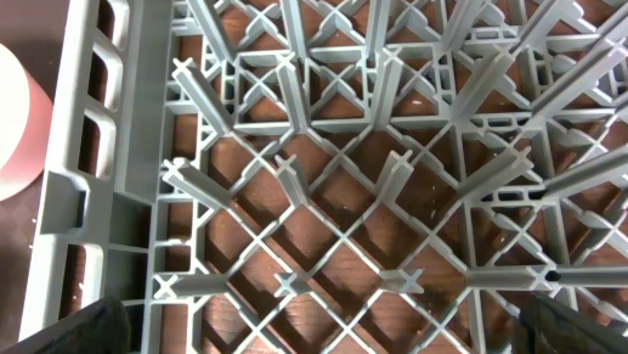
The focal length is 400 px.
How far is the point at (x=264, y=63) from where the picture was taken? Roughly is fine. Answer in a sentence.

Along the camera's viewing axis, the point at (x=264, y=63) is 0.29 m out.

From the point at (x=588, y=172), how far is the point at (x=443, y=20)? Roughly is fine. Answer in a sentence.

Going straight from the point at (x=588, y=172) to the point at (x=443, y=20) covers 0.14 m.

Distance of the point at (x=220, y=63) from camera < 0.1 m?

no

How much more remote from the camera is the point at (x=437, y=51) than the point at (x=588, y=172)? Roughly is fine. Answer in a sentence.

The offset in depth of the point at (x=437, y=51) relative to the point at (x=588, y=172) is 0.07 m.

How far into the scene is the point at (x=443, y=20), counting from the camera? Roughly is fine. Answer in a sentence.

By my estimate, the point at (x=443, y=20) is 0.28 m from the camera.

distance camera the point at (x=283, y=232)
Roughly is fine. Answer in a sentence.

Looking through the camera, the point at (x=283, y=232) is about 0.27 m away.

